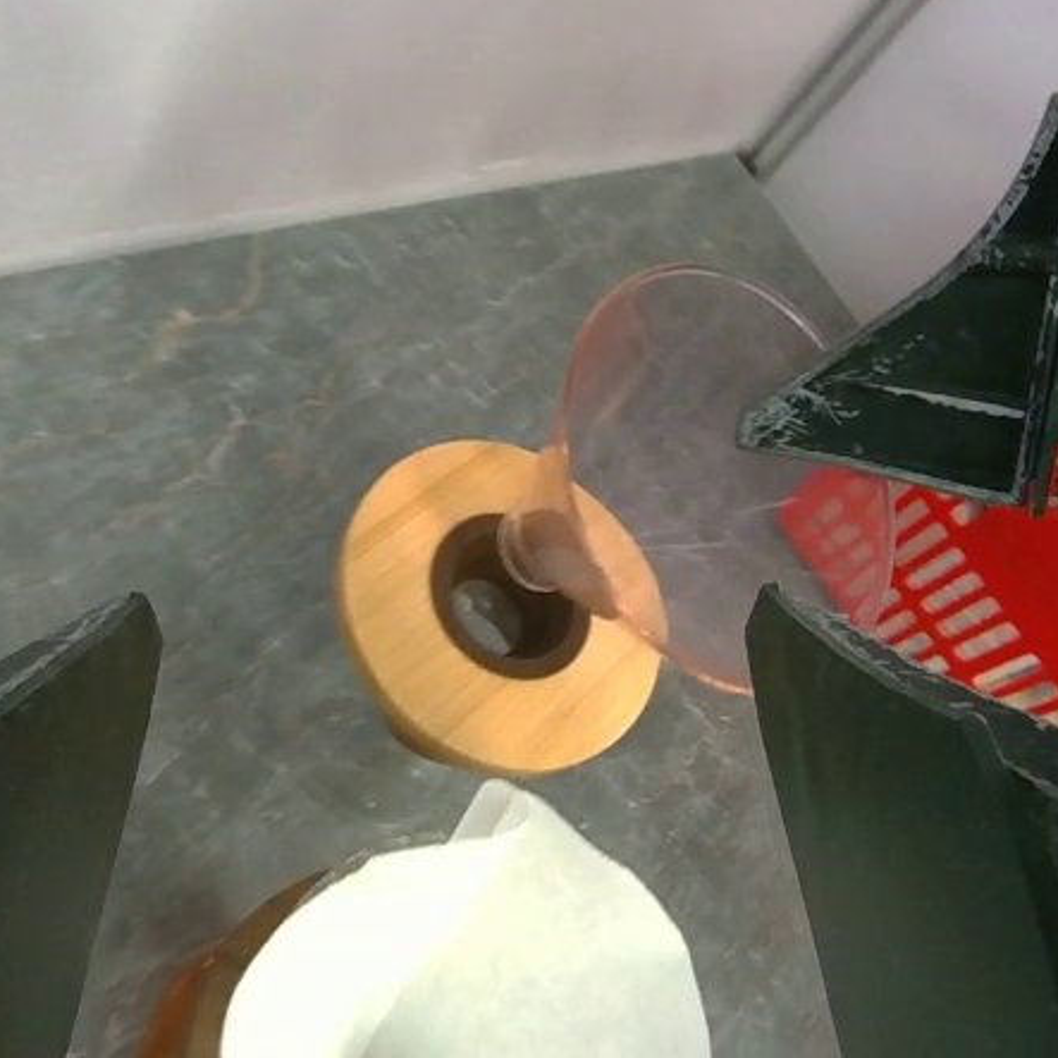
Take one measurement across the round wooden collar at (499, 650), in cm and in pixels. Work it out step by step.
Actual size ≈ 11.5 cm
Endpoints: (388, 472), (572, 765)
Size in pixels = √((572 - 388)² + (765 - 472)²) = 346 px
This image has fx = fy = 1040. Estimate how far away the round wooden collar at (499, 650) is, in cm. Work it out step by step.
Depth = focal length × actual size / size in pixels = 1040 × 11.5 / 346 = 34.6 cm
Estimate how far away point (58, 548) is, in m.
0.447
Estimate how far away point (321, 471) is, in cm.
51.9
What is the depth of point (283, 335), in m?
0.548
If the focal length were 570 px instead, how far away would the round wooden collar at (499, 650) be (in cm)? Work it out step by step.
Depth = focal length × actual size / size in pixels = 570 × 11.5 / 346 = 18.9 cm
